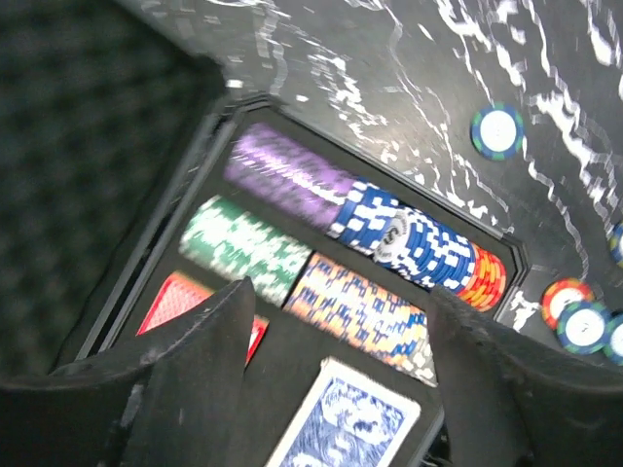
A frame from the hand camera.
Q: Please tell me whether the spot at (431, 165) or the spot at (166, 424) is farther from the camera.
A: The spot at (431, 165).
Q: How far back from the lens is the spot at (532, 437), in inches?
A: 2.4 inches.
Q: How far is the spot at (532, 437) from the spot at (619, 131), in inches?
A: 12.9 inches.
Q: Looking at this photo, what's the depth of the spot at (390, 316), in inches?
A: 9.5 inches.
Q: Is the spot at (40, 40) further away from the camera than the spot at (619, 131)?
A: No.
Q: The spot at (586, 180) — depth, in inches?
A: 11.9 inches.
